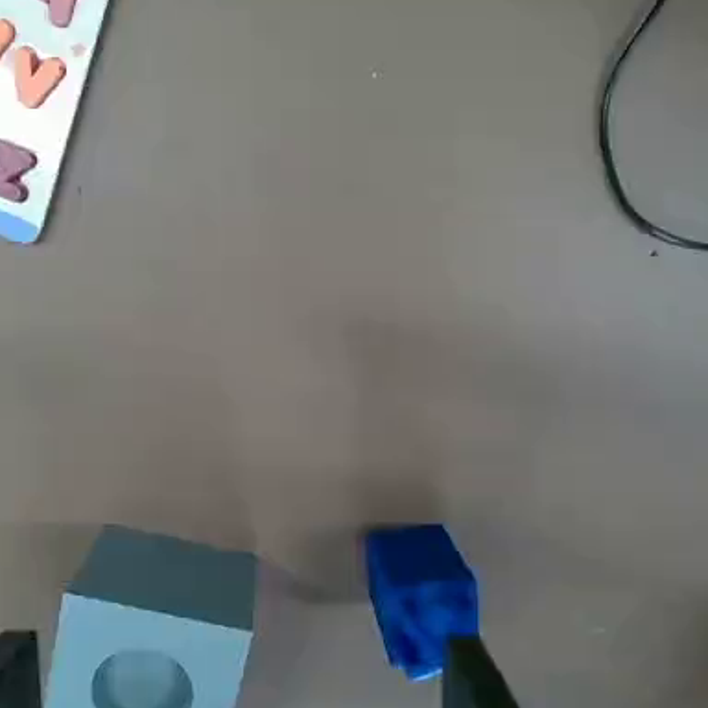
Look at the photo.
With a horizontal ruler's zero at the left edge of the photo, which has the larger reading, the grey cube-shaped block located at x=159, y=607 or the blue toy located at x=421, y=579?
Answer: the blue toy
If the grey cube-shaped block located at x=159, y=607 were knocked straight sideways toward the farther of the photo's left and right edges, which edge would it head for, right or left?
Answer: right
